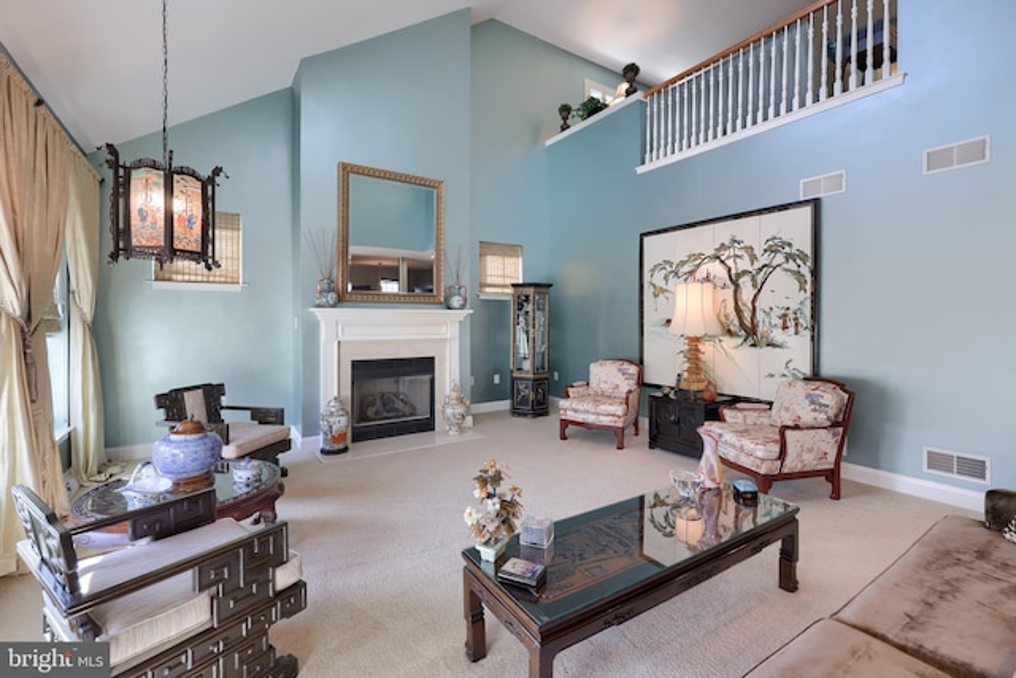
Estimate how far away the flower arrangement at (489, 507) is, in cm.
172.2
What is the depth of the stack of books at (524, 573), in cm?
156.0
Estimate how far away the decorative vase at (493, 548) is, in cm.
169.5
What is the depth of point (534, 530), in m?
1.792
